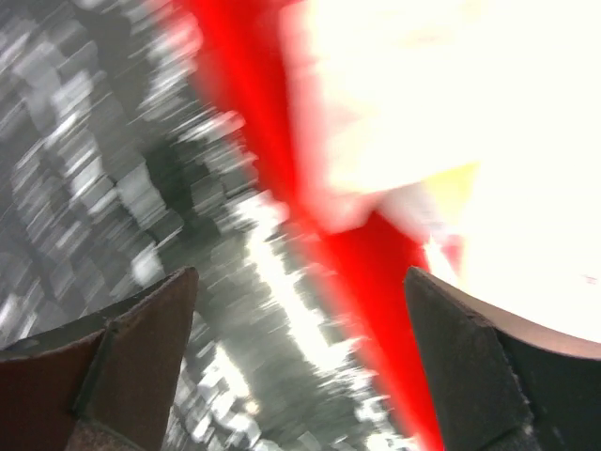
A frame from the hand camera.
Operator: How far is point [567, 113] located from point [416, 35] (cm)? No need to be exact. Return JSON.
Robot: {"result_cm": 10}
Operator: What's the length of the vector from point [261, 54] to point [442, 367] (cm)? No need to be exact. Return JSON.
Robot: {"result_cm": 22}
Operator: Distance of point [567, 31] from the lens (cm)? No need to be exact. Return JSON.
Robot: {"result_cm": 21}
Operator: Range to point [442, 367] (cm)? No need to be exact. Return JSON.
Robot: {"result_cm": 11}
